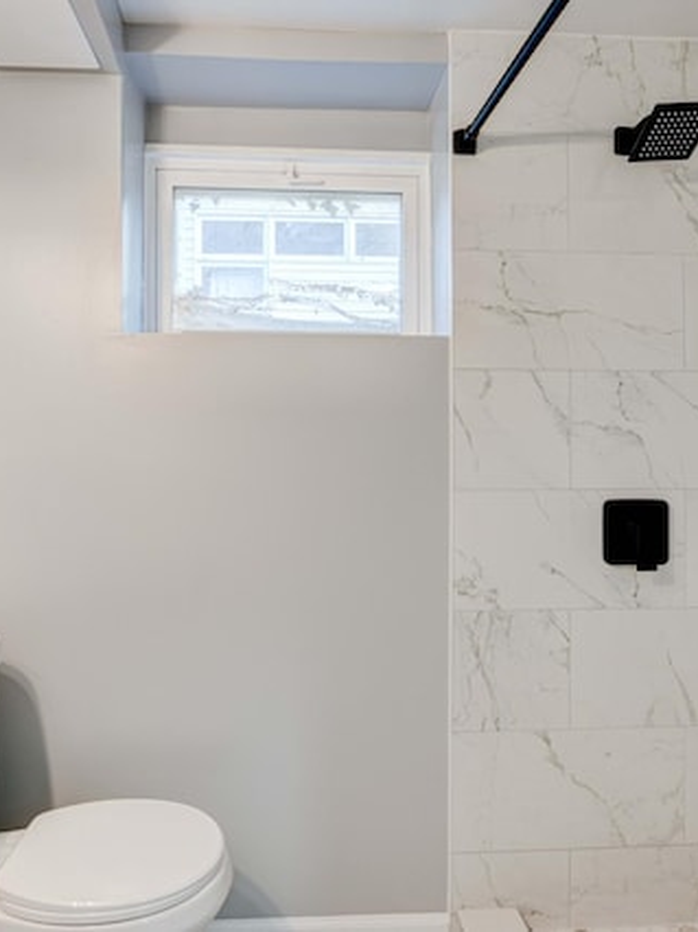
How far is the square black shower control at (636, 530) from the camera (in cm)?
169.0
